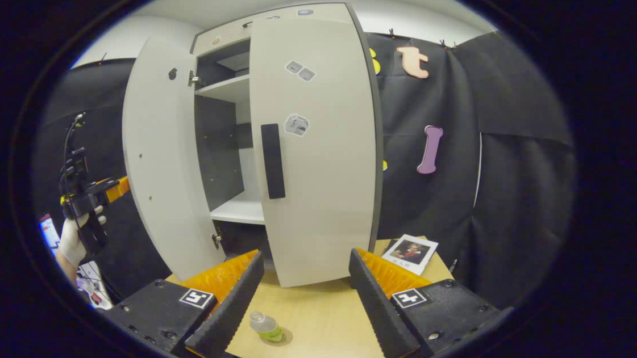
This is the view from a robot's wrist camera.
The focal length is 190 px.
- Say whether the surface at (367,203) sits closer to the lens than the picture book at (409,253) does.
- yes
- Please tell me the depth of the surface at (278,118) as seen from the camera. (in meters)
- 0.32 meters
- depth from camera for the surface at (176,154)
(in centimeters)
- 36 centimeters
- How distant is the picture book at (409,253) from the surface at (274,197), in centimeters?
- 60 centimeters
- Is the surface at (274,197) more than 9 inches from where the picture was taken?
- yes
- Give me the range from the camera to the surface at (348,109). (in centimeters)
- 34 centimeters
